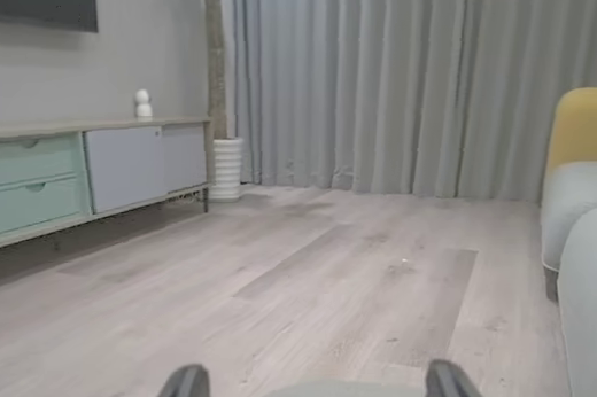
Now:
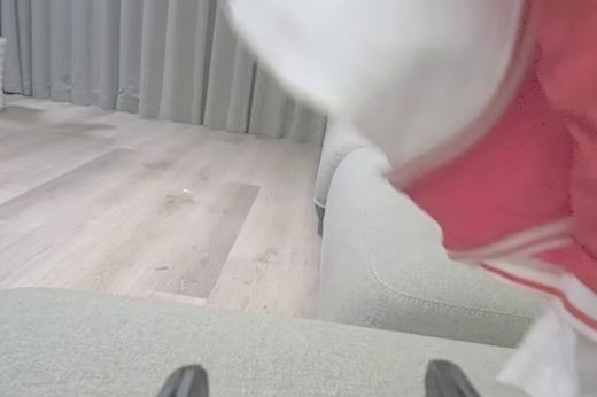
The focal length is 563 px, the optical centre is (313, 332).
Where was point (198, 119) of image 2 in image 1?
[407, 189]
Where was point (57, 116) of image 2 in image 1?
[283, 199]
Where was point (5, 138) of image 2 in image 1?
[243, 224]
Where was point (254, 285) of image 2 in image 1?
[487, 355]
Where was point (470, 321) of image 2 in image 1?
out of view
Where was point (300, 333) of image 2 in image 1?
out of view
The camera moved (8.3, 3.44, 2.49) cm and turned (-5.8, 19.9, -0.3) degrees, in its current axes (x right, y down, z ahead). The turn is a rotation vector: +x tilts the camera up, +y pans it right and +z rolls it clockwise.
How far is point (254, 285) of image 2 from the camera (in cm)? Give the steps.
Same point in image 1: (487, 355)
Lens distortion: small
With the camera's turn undone = (487, 355) rotated by (5.8, -19.9, 0.3) degrees = (286, 298)
Shift in x = 286 - 254 = 32 px
Pixels from centre = 286 - 313 = -27 px
Depth = (focal length * move right - pixels from centre * move ahead) / shift = (563 * 8.3 - (-27) * 2.49) / 32 = (4672.9 - (-67.23)) / 32 = 4740.13 / 32 = 148.1 cm
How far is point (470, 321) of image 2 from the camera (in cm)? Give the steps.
Same point in image 1: out of view, so can't triangulate
Depth by eye ~ 69.2 cm
